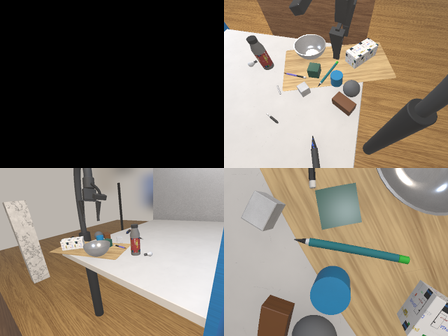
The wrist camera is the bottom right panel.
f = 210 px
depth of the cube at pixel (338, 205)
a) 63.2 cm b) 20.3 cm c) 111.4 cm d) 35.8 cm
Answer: b
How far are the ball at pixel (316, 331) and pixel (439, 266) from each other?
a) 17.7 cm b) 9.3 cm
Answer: a
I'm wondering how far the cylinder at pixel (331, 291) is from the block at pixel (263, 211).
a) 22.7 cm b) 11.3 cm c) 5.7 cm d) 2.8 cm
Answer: b
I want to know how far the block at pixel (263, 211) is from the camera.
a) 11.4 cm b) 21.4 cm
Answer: b
